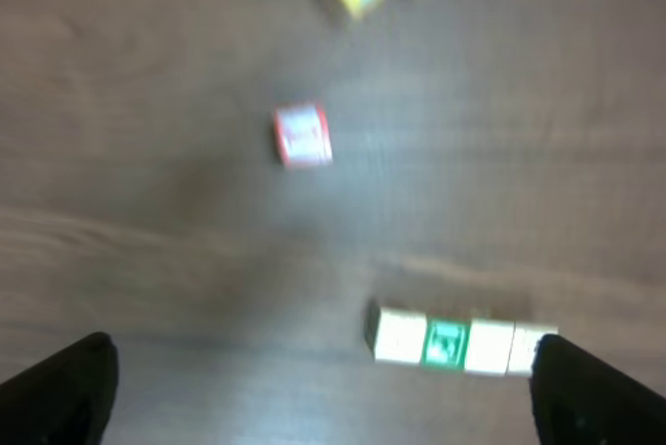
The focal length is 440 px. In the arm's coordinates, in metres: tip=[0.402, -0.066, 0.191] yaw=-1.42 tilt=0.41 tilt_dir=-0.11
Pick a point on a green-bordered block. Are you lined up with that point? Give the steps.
Green-bordered block: pixel (446, 342)
Spot straight below the gripper: (284, 235)
Error right in the image: about 0.103 m
Error up in the image: about -0.066 m
Image right, in the arm's axes = (cos(yaw), sin(yaw)) = (cos(-1.42), sin(-1.42)) = (0.150, -0.989)
Image up, in the arm's axes = (-sin(yaw), cos(yaw)) = (0.989, 0.150)
Move = error right * image right + error up * image up = 0.103 * (0.150, -0.989) + (-0.066) * (0.989, 0.150) = (-0.050, -0.112) m
Goal = tip + move = (0.402, -0.066) + (-0.050, -0.112) = (0.352, -0.178) m
Length of the move = sqrt((-0.050)^2 + (-0.112)^2) = 0.123 m
Lined up (within 0.02 m)? 0.123 >= 0.02, so no
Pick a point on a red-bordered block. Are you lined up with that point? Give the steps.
Red-bordered block: pixel (300, 120)
Spot straight below the gripper: (284, 235)
Error right in the image: about 0.008 m
Error up in the image: about 0.073 m
Image right, in the arm's axes = (cos(yaw), sin(yaw)) = (cos(-1.42), sin(-1.42)) = (0.150, -0.989)
Image up, in the arm's axes = (-sin(yaw), cos(yaw)) = (0.989, 0.150)
Move = error right * image right + error up * image up = 0.008 * (0.150, -0.989) + 0.073 * (0.989, 0.150) = (0.073, 0.003) m
Goal = tip + move = (0.402, -0.066) + (0.073, 0.003) = (0.475, -0.063) m
Length of the move = sqrt(0.073^2 + 0.003^2) = 0.073 m
Lined up (within 0.02 m)? 0.073 >= 0.02, so no
